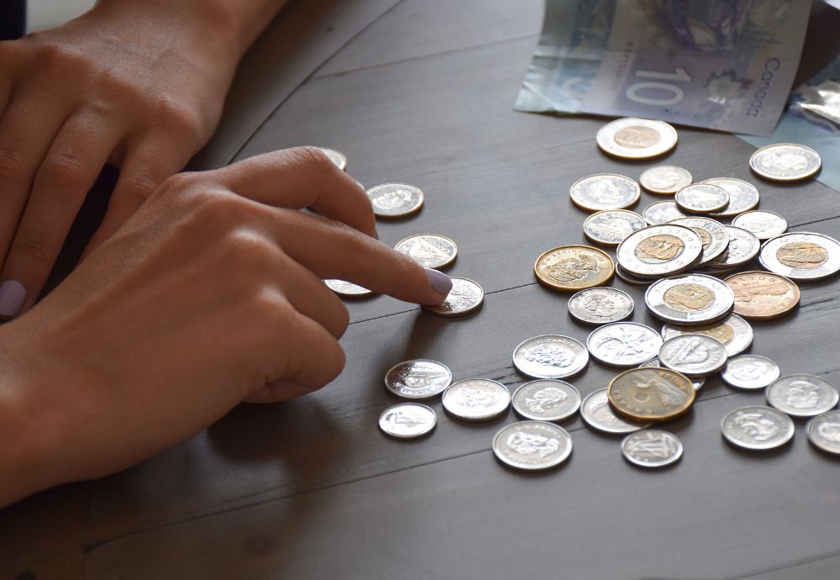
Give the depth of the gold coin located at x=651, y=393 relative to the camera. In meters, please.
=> 0.424 m
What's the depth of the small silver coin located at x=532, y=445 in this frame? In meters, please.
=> 0.413 m
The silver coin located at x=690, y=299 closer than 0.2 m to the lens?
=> no
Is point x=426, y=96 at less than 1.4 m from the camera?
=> yes
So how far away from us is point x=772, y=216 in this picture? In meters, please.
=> 0.497 m
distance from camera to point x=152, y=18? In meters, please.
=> 0.609 m
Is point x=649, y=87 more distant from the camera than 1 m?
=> no
